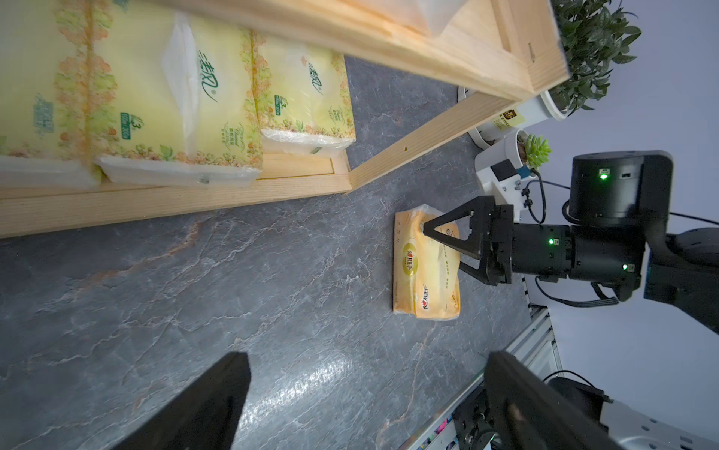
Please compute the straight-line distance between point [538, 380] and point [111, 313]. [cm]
About 25.7 centimeters.

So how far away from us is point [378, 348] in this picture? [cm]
About 30.9 centimeters.

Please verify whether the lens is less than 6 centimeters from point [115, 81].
No.

